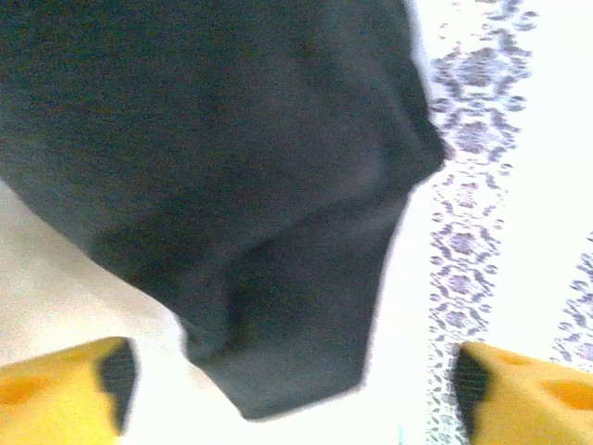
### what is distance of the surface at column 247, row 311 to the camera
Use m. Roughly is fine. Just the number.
0.13

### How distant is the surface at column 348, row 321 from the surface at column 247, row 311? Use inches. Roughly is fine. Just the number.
2

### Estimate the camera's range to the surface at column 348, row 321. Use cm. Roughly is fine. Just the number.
16

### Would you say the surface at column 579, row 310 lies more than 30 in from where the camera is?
No

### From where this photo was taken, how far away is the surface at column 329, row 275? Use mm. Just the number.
154

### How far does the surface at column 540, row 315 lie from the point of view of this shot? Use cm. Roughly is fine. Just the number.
39

